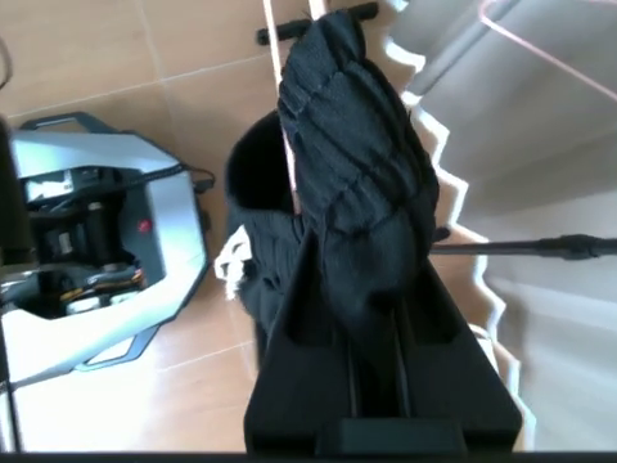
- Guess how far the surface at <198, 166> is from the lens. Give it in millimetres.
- The camera is 1237 millimetres from the surface at <198, 166>.
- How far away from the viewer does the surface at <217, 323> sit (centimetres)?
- Its depth is about 129.2 centimetres.
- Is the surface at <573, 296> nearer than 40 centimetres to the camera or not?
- No
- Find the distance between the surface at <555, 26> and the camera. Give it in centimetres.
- About 75.7 centimetres from the camera.
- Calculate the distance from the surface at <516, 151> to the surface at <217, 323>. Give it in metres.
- They're about 0.981 metres apart.
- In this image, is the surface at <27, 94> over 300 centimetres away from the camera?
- No
